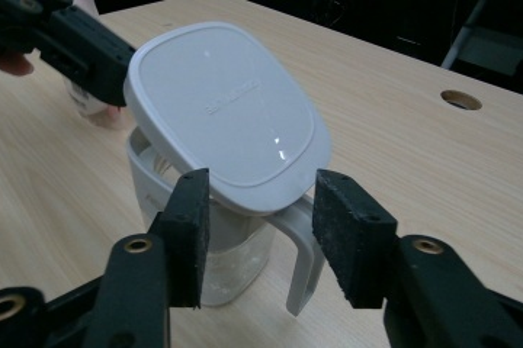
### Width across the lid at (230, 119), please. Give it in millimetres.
~94 mm.

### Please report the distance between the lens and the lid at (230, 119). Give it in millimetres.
~141 mm.

